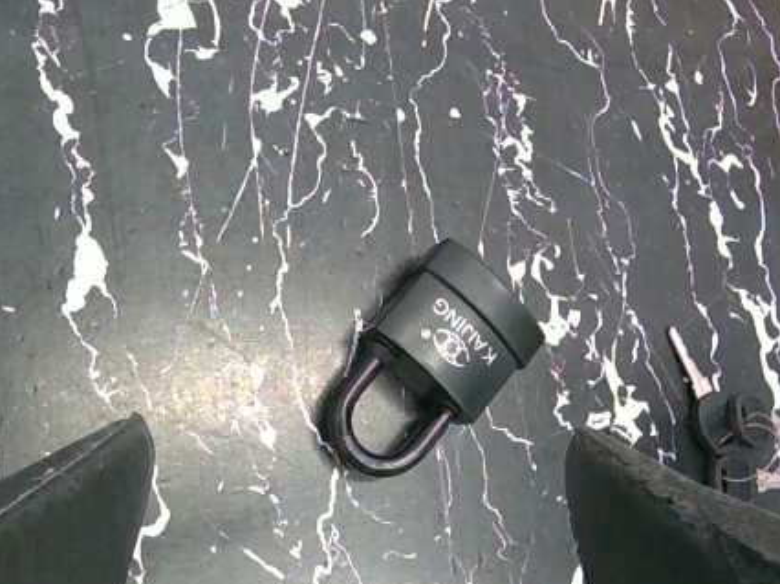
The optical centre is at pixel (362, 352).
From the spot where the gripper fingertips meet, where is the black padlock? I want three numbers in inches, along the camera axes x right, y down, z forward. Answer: (1.4, -1.0, 4.5)
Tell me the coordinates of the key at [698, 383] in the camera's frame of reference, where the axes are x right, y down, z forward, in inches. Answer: (6.2, 0.6, 13.2)
